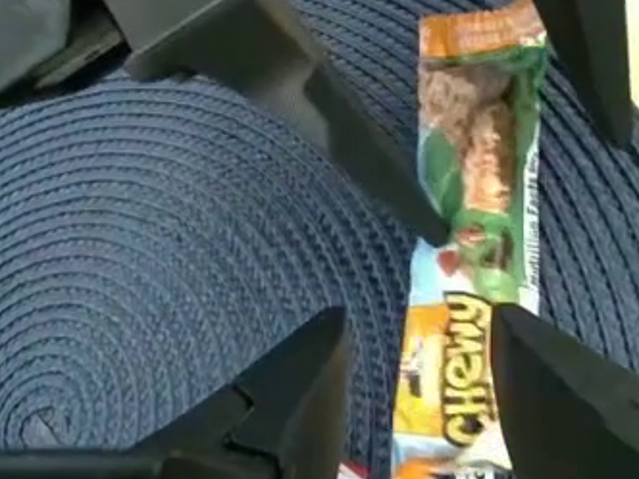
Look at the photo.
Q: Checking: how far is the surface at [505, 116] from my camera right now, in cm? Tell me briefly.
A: 15.4 cm from the camera.
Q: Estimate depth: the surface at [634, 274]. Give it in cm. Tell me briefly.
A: 15.0 cm from the camera.
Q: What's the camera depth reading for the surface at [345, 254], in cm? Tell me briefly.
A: I'd say 17.6 cm.
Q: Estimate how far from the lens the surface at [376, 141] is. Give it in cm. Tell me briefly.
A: I'd estimate 13.5 cm.
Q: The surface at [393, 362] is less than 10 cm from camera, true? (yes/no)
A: no
